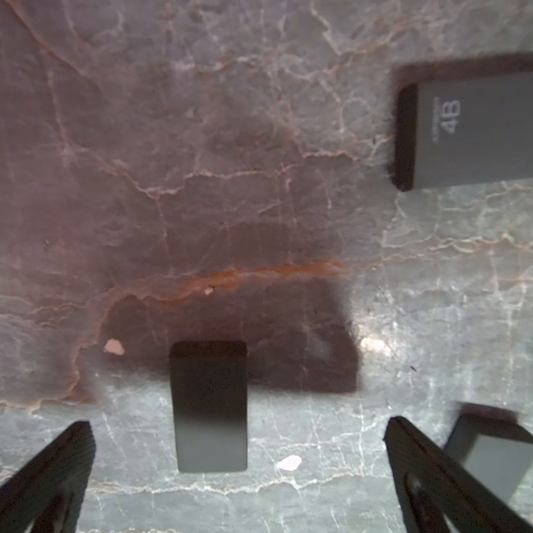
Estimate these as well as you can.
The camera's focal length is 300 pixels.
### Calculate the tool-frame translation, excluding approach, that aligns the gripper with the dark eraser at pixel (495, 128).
Shift 2.5 in to the right and 3.3 in up.

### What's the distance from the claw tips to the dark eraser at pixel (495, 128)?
Close to 4.2 in.

